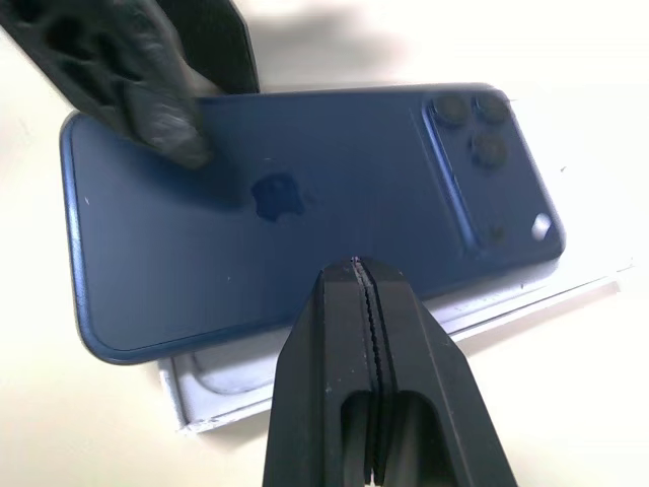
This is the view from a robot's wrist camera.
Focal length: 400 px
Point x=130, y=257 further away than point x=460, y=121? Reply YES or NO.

NO.

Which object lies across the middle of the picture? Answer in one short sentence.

It is a dark blue smartphone lying face down.

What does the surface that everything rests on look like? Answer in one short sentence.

It is a plain, pale cream or off-white surface.

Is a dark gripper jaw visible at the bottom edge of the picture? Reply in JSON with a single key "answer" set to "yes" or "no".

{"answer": "yes"}

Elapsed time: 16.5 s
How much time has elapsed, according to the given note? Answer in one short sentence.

The elapsed time is 16.5 seconds.

